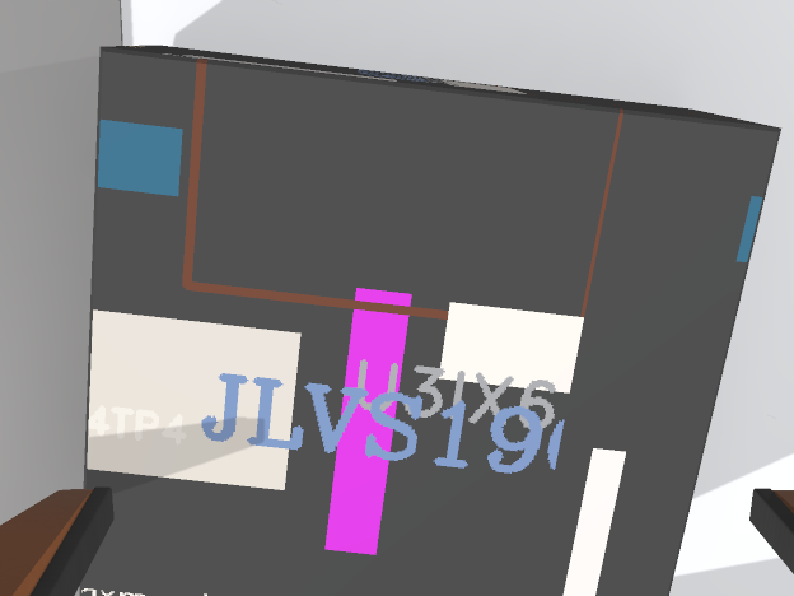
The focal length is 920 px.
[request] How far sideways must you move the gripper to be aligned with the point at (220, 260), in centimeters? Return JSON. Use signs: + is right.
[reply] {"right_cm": -3.8}
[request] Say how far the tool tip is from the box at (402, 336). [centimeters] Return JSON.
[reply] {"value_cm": 6.4}
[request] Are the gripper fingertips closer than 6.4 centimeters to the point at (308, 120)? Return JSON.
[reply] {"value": false}
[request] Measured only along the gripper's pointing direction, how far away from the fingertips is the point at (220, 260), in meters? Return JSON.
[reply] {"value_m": 0.064}
